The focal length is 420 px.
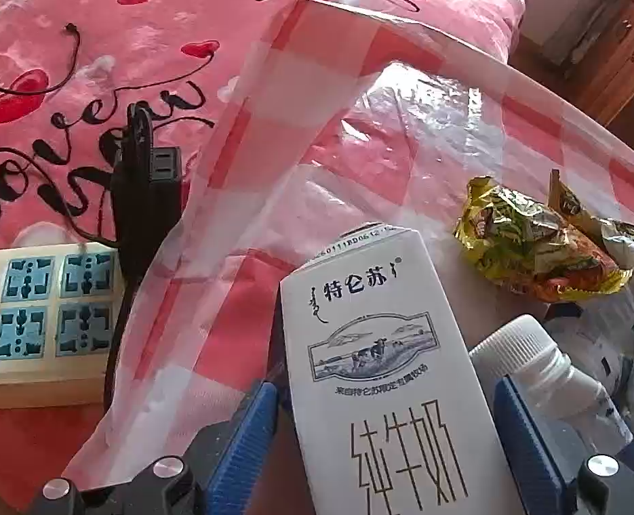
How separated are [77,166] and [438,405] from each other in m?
0.330

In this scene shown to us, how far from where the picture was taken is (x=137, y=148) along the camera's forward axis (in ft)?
0.614

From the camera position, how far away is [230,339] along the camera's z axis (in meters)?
0.146

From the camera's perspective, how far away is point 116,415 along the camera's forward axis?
0.148 metres

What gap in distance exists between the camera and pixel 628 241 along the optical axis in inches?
7.48

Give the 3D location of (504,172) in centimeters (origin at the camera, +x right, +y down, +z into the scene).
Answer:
(11.6, -5.5, 23.9)

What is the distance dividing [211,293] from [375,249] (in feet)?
0.216

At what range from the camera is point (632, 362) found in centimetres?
14.9

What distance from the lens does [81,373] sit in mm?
183

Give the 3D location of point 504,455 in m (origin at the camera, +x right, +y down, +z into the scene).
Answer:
(0.046, 0.051, 0.089)

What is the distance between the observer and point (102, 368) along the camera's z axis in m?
0.188

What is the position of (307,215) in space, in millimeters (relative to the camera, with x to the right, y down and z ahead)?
(-4, -18, 183)

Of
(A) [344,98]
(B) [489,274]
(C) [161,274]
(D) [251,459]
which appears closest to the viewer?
(D) [251,459]

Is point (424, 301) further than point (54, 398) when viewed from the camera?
No

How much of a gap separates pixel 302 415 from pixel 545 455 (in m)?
0.066

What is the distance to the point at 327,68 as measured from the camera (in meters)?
0.262

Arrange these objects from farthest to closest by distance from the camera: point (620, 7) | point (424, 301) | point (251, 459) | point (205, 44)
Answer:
point (620, 7) → point (205, 44) → point (424, 301) → point (251, 459)

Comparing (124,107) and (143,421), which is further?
(124,107)

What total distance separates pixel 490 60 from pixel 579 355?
0.847 feet

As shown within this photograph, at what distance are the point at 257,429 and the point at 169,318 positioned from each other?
0.334 feet

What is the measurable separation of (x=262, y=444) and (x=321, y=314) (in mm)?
43

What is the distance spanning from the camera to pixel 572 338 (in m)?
0.150

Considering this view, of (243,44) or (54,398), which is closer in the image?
(54,398)
